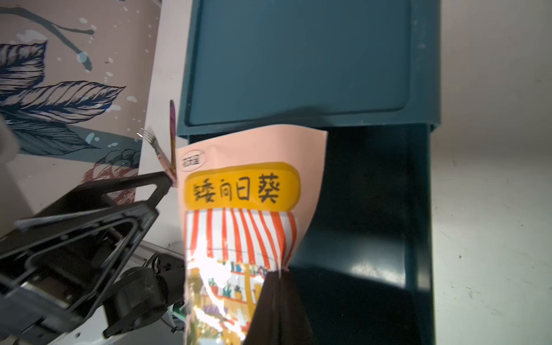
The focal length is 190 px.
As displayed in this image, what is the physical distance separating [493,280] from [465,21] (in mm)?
324

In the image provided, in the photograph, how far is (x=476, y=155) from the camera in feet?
0.830

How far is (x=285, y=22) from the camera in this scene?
13.7 cm

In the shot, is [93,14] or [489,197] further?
[93,14]

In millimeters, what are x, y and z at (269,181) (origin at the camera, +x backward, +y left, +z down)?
(-103, 3, 5)

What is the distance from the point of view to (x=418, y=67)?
3.87 inches

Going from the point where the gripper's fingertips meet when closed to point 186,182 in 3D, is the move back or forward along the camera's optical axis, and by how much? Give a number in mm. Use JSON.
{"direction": "forward", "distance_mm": 31}

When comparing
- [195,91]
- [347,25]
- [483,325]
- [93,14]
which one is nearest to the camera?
[347,25]

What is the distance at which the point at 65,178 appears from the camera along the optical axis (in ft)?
1.673

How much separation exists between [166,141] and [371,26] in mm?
552

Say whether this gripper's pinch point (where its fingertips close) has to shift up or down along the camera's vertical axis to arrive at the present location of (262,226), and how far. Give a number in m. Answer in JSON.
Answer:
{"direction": "up", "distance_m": 0.024}

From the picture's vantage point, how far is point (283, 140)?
0.345 feet

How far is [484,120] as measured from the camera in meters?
0.253

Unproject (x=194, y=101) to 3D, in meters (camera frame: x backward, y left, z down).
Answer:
(-0.166, 0.070, -0.056)

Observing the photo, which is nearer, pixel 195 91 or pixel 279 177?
pixel 279 177

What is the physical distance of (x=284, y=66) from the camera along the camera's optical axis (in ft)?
0.439

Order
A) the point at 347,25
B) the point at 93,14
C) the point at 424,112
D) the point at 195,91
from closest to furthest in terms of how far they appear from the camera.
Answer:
1. the point at 424,112
2. the point at 347,25
3. the point at 195,91
4. the point at 93,14

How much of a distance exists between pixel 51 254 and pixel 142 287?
26.5cm

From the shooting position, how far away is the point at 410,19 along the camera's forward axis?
0.335 feet

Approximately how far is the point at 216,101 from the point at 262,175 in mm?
86

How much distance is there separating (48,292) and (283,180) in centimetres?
14.6

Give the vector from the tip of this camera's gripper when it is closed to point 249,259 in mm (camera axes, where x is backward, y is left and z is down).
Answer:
(-8, 15, -7)

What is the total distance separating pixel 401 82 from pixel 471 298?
0.974 feet

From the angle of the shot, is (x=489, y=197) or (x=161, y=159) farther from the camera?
(x=161, y=159)

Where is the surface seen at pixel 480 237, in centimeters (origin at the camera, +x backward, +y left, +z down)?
(-24.3, -25.8, 7.9)

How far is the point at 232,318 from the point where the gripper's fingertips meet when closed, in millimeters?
37

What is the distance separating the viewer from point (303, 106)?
0.410ft
